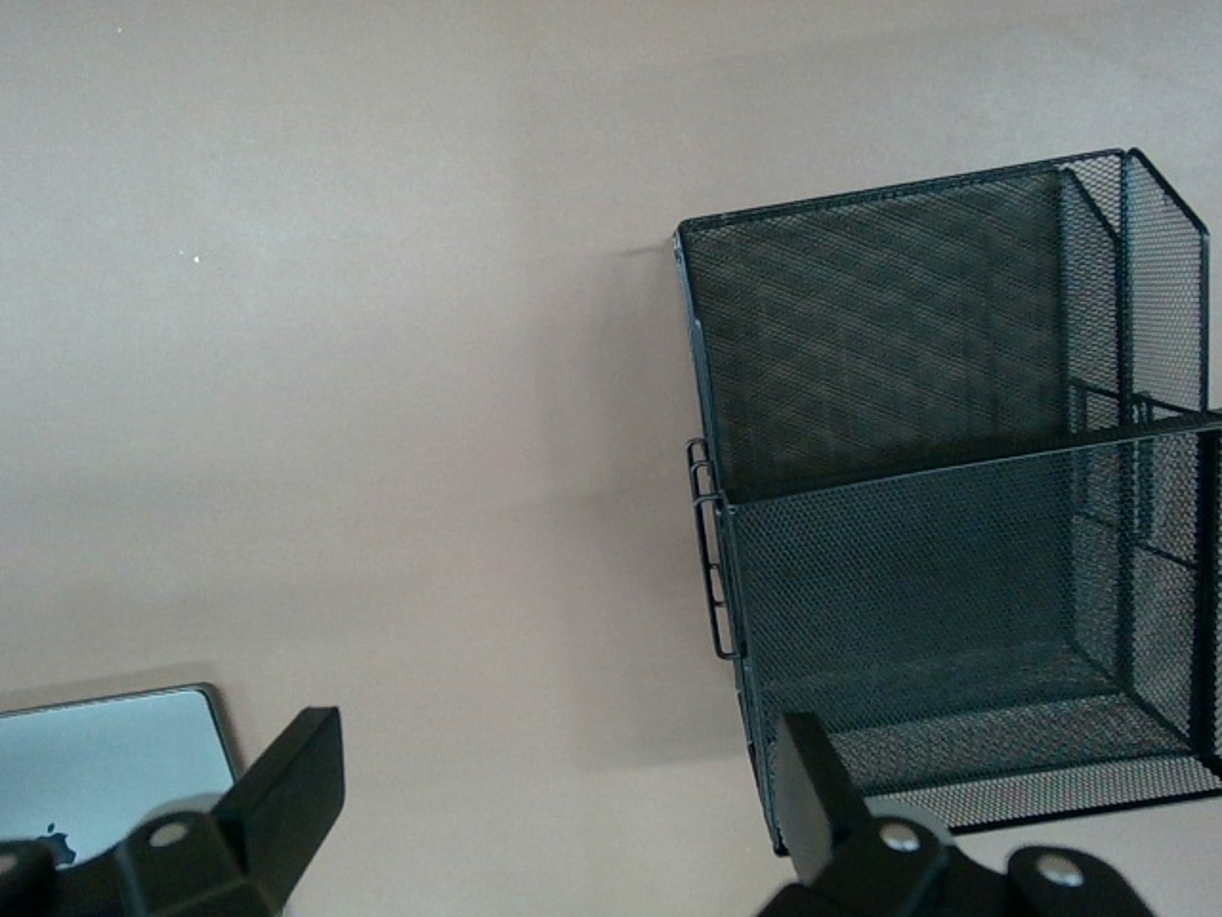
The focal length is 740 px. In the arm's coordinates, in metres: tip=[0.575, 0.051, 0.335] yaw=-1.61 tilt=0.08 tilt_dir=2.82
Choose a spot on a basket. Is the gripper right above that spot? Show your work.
Basket: pixel (951, 467)
Where the gripper would land: (606, 452)
Error right in the image ≈ 0.164 m
Error up in the image ≈ 0.019 m (measured in the arm's xy plane; from this camera angle, the point appears below the landing spot)
Image right, in the arm's axes = (cos(yaw), sin(yaw)) = (cos(-1.61), sin(-1.61)) = (-0.039, -0.999)
Image up, in the arm's axes = (-sin(yaw), cos(yaw)) = (0.999, -0.039)
Move = error right × image right + error up × image up = 0.164 × (-0.039, -0.999) + 0.019 × (0.999, -0.039) = (0.013, -0.165) m
Goal = tip + move = (0.575, 0.051) + (0.013, -0.165) = (0.588, -0.114) m
Length of the move = √(0.013² + (-0.165)²) = 0.166 m
Lined up (within 0.02 m)? 0.166 ≥ 0.02, so no
